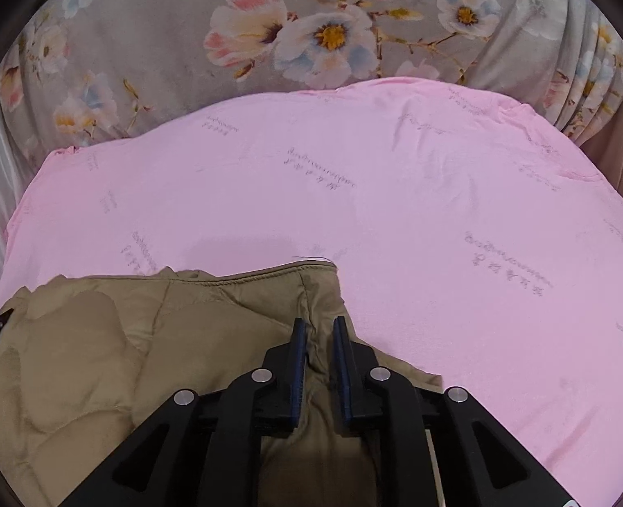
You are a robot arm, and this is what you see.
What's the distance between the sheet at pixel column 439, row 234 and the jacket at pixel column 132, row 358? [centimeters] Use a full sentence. The distance of the sheet at pixel column 439, row 234 from the jacket at pixel column 132, row 358 is about 26.4 cm.
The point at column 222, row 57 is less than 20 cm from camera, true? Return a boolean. false
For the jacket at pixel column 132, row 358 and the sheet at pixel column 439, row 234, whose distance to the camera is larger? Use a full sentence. Comparing the jacket at pixel column 132, row 358 with the sheet at pixel column 439, row 234, the object at greater depth is the sheet.
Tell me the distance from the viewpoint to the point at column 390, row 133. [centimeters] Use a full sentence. From where the picture was taken, the point at column 390, row 133 is about 33.2 cm away.
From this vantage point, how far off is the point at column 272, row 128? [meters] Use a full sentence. Looking through the camera, the point at column 272, row 128 is about 0.360 m away.
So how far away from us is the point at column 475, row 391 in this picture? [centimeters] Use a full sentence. The depth of the point at column 475, row 391 is 11.4 cm.
